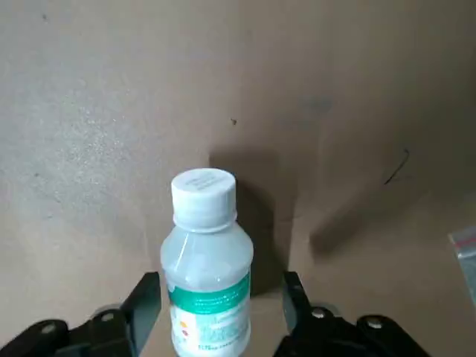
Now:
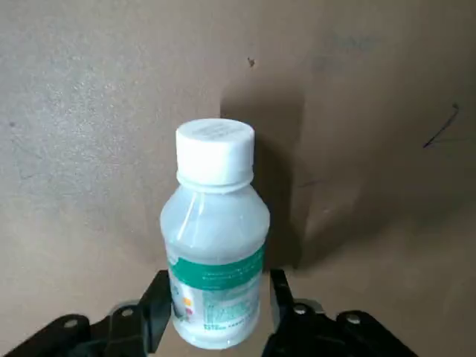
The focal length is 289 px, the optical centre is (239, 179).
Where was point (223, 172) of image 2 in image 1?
[210, 217]
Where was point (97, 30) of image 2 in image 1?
[106, 100]
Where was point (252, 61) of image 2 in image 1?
[234, 120]
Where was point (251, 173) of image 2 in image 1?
[234, 214]
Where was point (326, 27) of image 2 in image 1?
[293, 93]
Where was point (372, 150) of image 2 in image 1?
[340, 188]
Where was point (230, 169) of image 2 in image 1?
[216, 213]
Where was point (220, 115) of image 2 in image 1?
[209, 163]
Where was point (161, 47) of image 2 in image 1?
[158, 111]
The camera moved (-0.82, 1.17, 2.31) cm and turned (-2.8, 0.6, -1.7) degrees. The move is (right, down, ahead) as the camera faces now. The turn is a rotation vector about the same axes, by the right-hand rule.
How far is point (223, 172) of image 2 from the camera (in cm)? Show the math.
Same point in image 1: (210, 217)
Lens distortion: small
With the camera's turn undone = (210, 217) rotated by (2.8, -0.6, 1.7) degrees = (206, 202)
Disparity in y = 202 − 172 = 30 px
Pixels from centre = 202 − 179 = 23 px
Depth = (focal length × move down − pixels from centre × move ahead) ÷ disparity = (289 × 1.17 − 23 × 2.31) ÷ 30 = (338.13 − 53.13) ÷ 30 = 285 ÷ 30 = 9.5 cm
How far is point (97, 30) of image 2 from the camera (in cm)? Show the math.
Same point in image 1: (106, 100)
Lens distortion: small
With the camera's turn undone = (106, 100) rotated by (2.8, -0.6, 1.7) degrees = (103, 80)
Disparity in y = 80 − 30 = 50 px
Pixels from centre = 80 − 179 = -99 px
Depth = (focal length × move down − pixels from centre × move ahead) ÷ disparity = (289 × 1.17 − (-99) × 2.31) ÷ 50 = (338.13 − (-228.69)) ÷ 50 = 566.82 ÷ 50 = 11.3 cm
